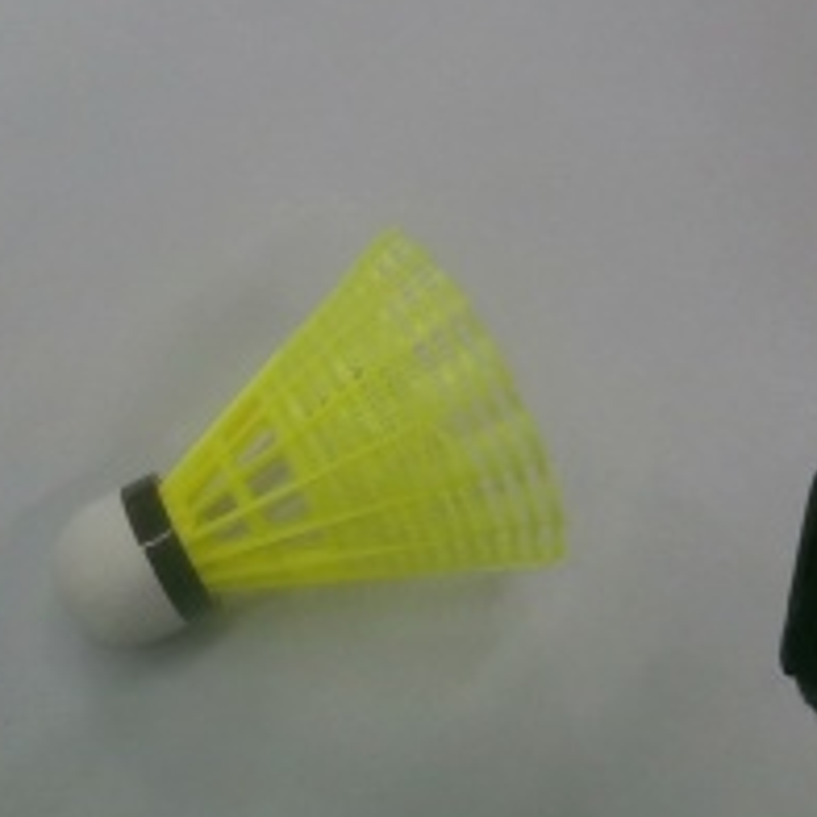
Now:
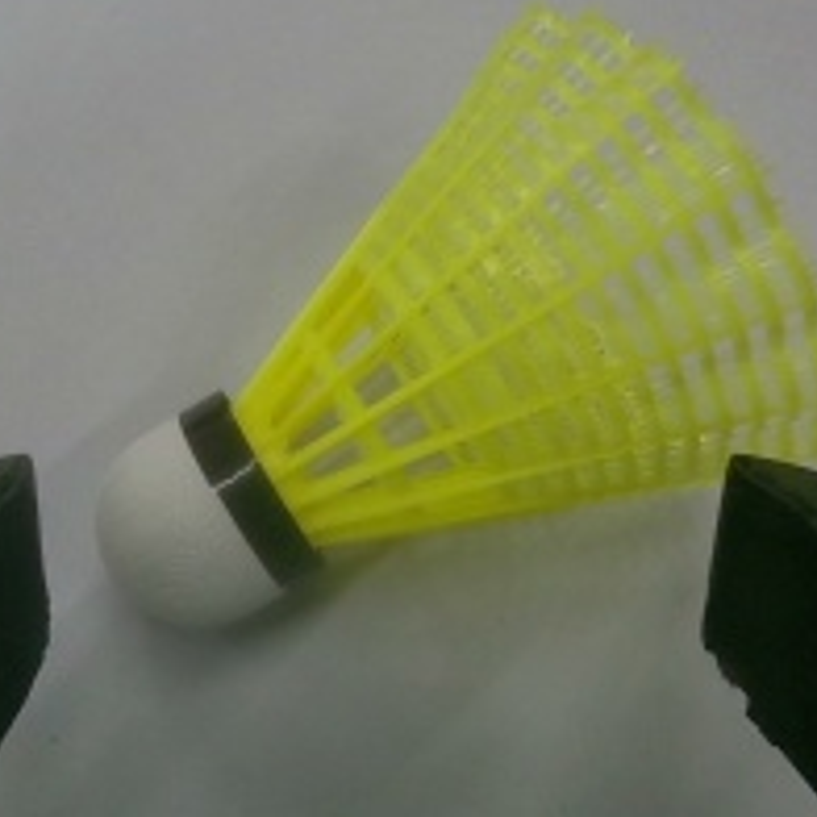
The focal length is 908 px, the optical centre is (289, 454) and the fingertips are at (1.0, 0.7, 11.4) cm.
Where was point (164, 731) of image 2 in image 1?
[90, 723]
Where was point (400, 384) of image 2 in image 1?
[280, 483]
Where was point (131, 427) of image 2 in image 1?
[83, 494]
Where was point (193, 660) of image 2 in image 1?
[119, 672]
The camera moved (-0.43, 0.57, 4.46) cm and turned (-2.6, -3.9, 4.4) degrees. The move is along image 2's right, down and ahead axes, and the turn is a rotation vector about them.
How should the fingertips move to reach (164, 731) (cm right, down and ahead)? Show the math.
Match in image 1: (90, 723)
Lens distortion: small
With the camera's turn undone = (90, 723) rotated by (2.6, 3.9, -4.4) degrees = (175, 688)
Shift in y = 688 - 731 = -43 px
Pixels from centre = 688 - 454 = 234 px
Depth = (focal length * move down - pixels from centre * move ahead) / shift = (908 * 0.57 - 234 * 4.46) / (-43) = (517.56 - 1043.64) / (-43) = -526.08 / (-43) = 12.2 cm
Right of the camera = (x - centre x) * depth / focal length = (164 - 289) * 12.2 / 908 = -1.7 cm
Down from the camera = (y - centre y) * depth / focal length = (731 - 454) * 12.2 / 908 = 3.7 cm
Offset = (right, down, depth) - fingertips = (-1.7, 3.7, 12.2) - (1.0, 0.7, 11.4) = (-2.7, 3.0, 0.8) cm
Between the fingers? no
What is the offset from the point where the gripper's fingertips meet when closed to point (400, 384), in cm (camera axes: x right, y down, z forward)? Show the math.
Match in image 1: (280, 483)
Lens distortion: small
With the camera's turn undone = (280, 483) rotated by (2.6, 3.9, -4.4) degrees = (342, 440)
Shift in x = 342 - 400 = -58 px
Pixels from centre = 342 - 289 = 53 px
Depth = (focal length * move right - pixels from centre * move ahead) / shift = (908 * (-0.43) - 53 * 4.46) / (-58) = (-390.44 - 236.38) / (-58) = -626.82 / (-58) = 10.8 cm
Right of the camera = (x - centre x) * depth / focal length = (400 - 289) * 10.8 / 908 = 1.3 cm
Down from the camera = (y - centre y) * depth / focal length = (384 - 454) * 10.8 / 908 = -0.8 cm
Offset = (right, down, depth) - fingertips = (1.3, -0.8, 10.8) - (1.0, 0.7, 11.4) = (0.3, -1.5, -0.6) cm
Between the fingers? maybe
